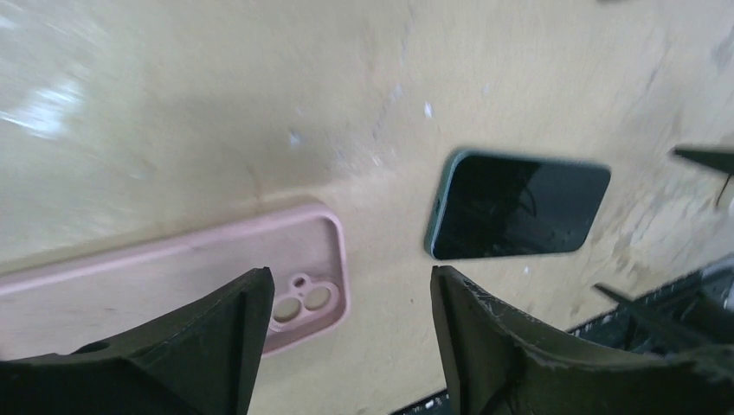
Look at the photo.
Is the pale pink soft phone case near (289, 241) left or right of the robot hand?
Answer:
Left
How much farther forward along the gripper's pointing direction is the pale pink soft phone case than the fingertips?
Answer:
3.4 cm
